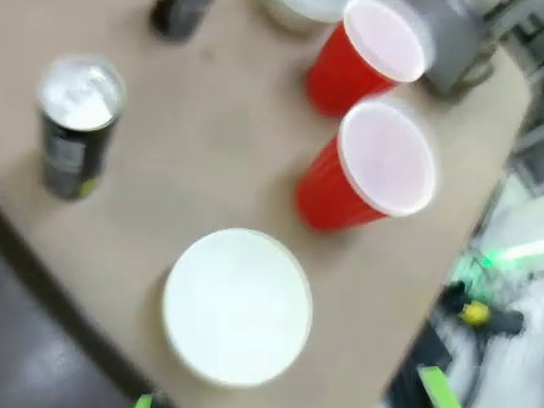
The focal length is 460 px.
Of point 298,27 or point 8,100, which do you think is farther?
point 298,27

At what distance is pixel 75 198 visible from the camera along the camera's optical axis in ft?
1.127

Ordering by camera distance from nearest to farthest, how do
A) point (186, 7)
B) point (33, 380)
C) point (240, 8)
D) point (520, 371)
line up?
point (33, 380) → point (186, 7) → point (240, 8) → point (520, 371)

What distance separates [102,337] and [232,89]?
0.935 feet

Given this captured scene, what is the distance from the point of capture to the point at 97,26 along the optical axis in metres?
0.401

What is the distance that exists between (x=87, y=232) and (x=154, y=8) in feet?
0.757

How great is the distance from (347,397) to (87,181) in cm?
32.0

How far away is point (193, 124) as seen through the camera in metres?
0.434

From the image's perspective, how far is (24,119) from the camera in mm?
336

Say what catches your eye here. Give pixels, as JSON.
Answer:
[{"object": "white bowl", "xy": [237, 306]}]

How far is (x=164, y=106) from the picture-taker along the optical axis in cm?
42.2

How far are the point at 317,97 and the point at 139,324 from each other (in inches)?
12.36

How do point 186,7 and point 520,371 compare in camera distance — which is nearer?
point 186,7

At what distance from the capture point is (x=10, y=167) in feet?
1.046

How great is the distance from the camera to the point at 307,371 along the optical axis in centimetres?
42.1

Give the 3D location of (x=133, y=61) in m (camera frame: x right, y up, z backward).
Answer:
(-0.132, 0.136, -0.414)

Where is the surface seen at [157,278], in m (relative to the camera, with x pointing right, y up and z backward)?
(-0.094, -0.061, -0.367)

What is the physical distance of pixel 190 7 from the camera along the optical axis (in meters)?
0.396
